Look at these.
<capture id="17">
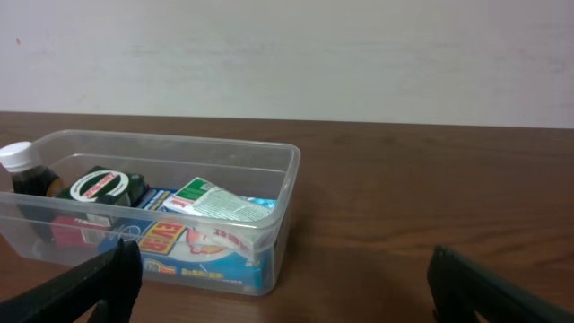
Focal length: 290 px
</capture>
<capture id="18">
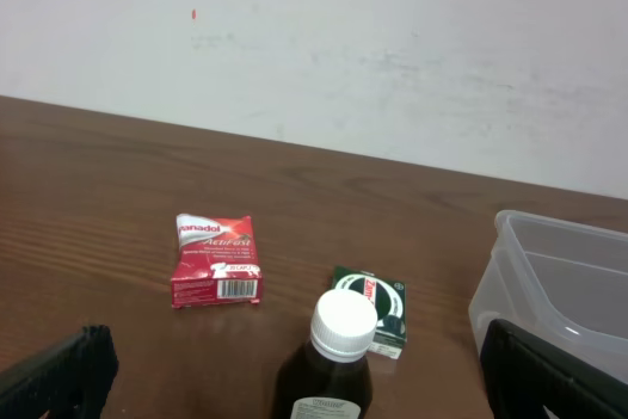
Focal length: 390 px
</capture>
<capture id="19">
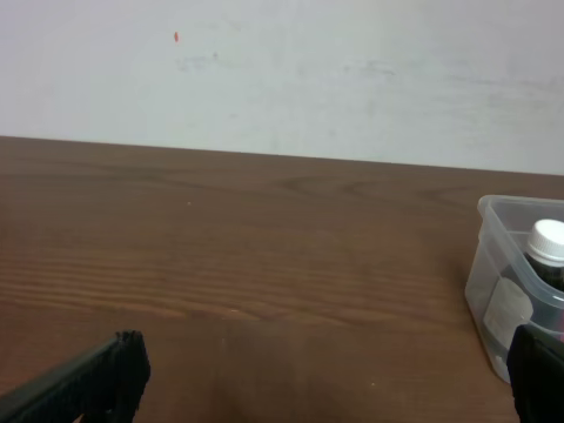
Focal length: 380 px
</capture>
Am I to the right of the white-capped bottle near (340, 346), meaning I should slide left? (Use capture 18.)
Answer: no
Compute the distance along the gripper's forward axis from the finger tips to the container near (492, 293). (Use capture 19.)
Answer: about 0.171 m
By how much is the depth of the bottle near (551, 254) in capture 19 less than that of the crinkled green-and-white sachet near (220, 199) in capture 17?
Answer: 0.043 m
